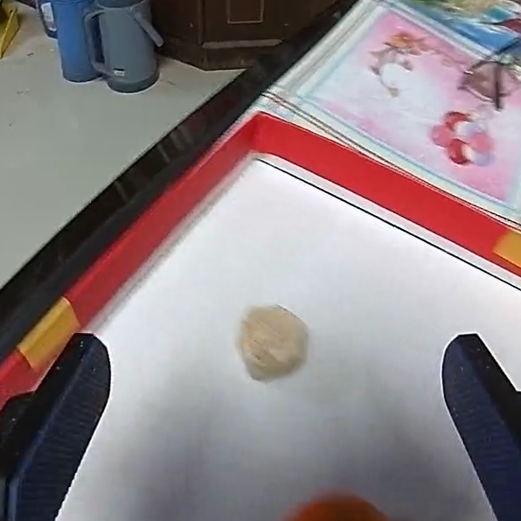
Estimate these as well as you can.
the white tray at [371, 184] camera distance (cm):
23
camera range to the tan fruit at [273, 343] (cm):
18
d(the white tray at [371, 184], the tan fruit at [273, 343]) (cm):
9
